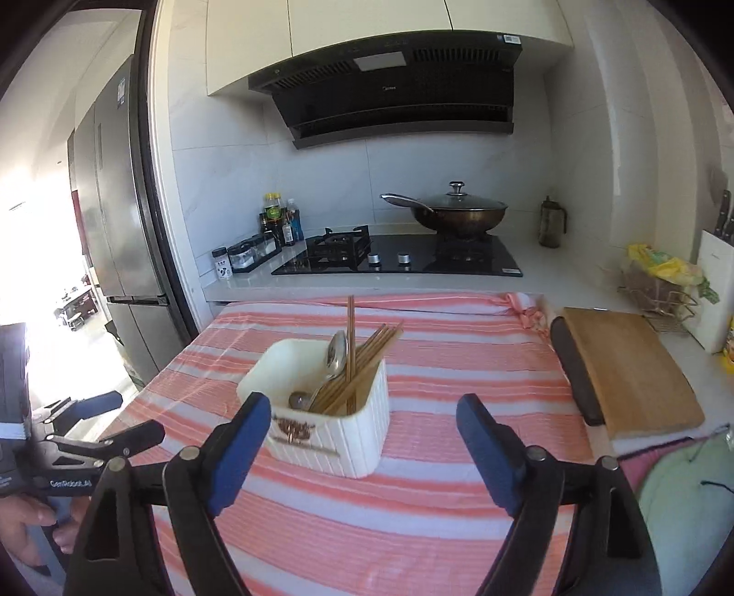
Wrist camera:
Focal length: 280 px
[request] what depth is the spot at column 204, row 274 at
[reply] The depth is 34.2 in.
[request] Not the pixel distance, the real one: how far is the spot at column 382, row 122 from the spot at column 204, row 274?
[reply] Somewhere around 33.9 in.
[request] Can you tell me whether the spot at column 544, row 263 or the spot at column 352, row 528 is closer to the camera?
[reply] The spot at column 352, row 528 is closer.
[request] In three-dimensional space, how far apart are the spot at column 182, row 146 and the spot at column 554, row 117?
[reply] Straight line: 52.8 in.
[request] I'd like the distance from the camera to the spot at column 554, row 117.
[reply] Looks like 26.5 in.
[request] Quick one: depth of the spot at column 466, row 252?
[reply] The camera is 31.4 in from the spot at column 466, row 252.
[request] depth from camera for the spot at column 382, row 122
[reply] Depth: 34.7 in.
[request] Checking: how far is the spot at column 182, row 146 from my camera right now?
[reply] Looks like 26.2 in.
